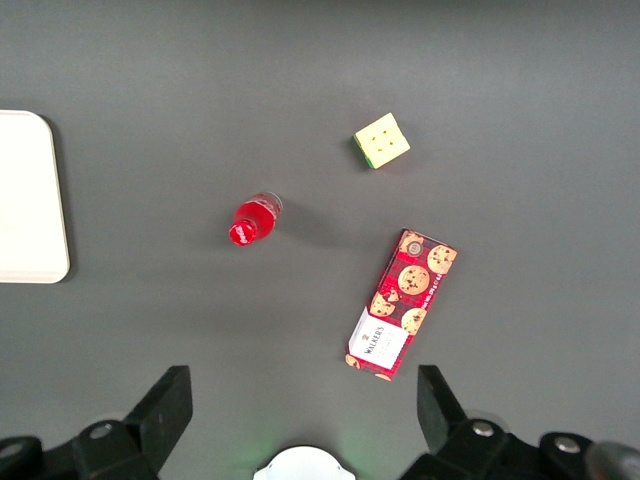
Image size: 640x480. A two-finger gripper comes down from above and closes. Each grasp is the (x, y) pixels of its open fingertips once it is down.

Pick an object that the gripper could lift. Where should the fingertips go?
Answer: [[216, 226], [277, 223]]

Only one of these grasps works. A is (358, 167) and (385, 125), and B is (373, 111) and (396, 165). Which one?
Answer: B

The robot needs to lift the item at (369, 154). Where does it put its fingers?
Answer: [[355, 156], [402, 127]]

